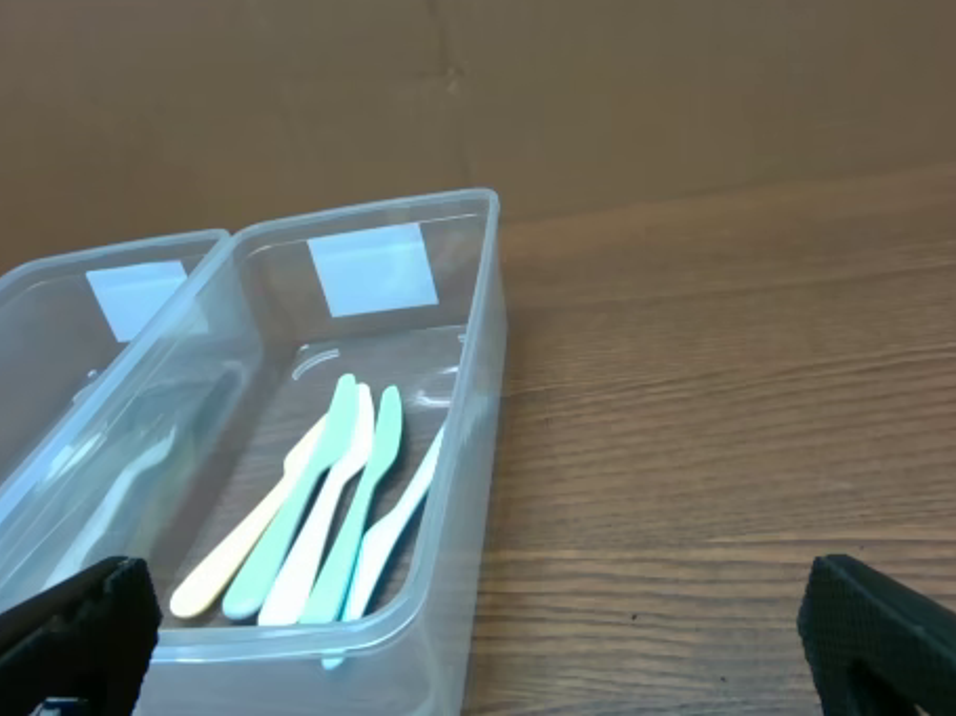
claw alignment to the thin utensil near x=194, y=597: Left 136 mm and down 183 mm
the pale green plastic knife near x=255, y=578 offset from gripper (L/R): Left 107 mm
end effector advance needed to reach the thin utensil near x=194, y=597: 176 mm
the pale green plastic knife near x=255, y=578 forward separation from the fingertips along the approach axis: 181 mm
